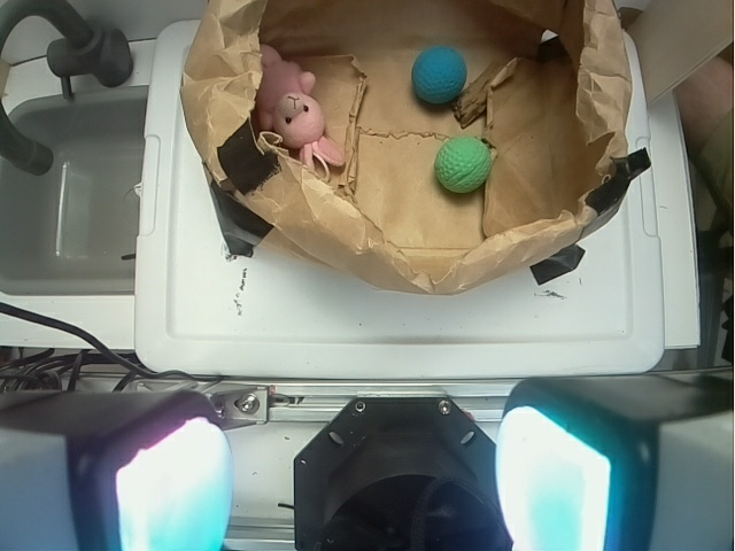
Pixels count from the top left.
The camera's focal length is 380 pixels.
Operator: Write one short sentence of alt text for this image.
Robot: A robot's wrist camera looks down at an open brown paper bag holding a few small toys.
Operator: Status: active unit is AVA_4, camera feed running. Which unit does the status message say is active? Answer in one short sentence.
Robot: The active unit is AVA_4.
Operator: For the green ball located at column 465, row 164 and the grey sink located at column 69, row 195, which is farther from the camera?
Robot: the grey sink
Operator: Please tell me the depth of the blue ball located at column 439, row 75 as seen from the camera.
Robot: around 0.267 metres
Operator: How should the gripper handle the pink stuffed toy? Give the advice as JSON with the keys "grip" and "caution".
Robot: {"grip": "close gently around the soft body", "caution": "avoid catching the paper beside it"}
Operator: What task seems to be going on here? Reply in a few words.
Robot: Picking items from a paper bag
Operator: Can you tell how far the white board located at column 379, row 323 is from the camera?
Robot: around 0.287 metres
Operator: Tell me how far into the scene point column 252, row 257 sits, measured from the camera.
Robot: around 0.293 metres
